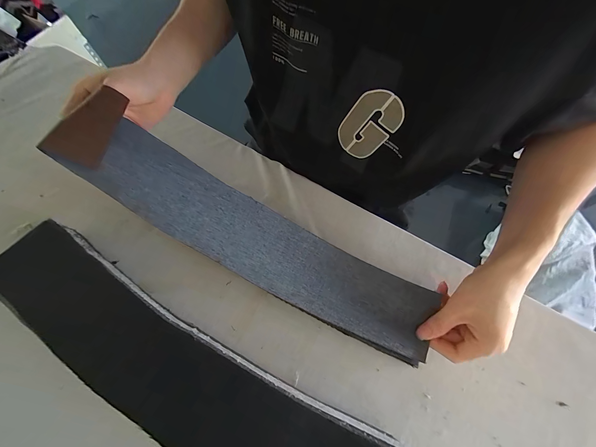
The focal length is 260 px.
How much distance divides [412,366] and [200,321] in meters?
0.271

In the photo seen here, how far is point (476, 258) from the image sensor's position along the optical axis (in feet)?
3.846

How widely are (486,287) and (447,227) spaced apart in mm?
1192

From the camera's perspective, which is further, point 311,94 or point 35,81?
point 35,81

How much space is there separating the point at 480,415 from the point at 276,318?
261 millimetres

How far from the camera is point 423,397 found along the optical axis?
303 mm

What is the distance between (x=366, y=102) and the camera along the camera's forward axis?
290mm

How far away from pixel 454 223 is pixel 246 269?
1.322 metres

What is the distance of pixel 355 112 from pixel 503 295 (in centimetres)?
25.4

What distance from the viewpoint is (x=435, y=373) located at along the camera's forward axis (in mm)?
310

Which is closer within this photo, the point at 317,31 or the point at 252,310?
the point at 317,31

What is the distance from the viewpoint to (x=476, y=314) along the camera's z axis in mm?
266

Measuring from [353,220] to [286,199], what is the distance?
107 millimetres

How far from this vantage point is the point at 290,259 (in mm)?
318

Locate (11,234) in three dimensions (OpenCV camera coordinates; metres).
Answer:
(-0.431, 0.016, 0.387)

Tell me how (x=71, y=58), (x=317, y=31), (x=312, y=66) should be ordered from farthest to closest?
1. (x=71, y=58)
2. (x=312, y=66)
3. (x=317, y=31)

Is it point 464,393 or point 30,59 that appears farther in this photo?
point 30,59

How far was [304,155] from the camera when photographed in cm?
40.0

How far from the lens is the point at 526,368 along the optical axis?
313mm

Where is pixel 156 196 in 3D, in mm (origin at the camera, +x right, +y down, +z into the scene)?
(-158, -30, 287)

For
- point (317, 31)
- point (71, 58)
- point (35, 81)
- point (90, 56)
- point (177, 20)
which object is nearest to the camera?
point (317, 31)

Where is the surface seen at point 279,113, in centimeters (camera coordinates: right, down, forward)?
(-2.6, -15.7, 36.6)

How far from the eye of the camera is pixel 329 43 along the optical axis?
0.860ft
